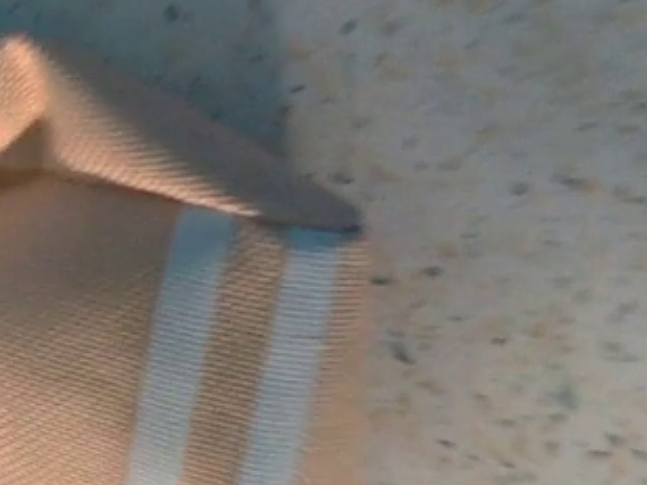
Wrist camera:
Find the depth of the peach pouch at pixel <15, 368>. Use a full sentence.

In camera coordinates, the peach pouch at pixel <15, 368> has a depth of 10.5 centimeters.

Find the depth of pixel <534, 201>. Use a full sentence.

In camera coordinates, pixel <534, 201> has a depth of 13.2 centimeters.

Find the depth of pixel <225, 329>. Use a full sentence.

In camera coordinates, pixel <225, 329> has a depth of 10.1 centimeters.

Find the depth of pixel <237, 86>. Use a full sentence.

In camera coordinates, pixel <237, 86> has a depth of 12.6 centimeters.

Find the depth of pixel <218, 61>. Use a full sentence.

In camera coordinates, pixel <218, 61> has a depth of 12.5 centimeters.

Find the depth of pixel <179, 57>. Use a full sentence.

In camera coordinates, pixel <179, 57> has a depth of 12.5 centimeters.

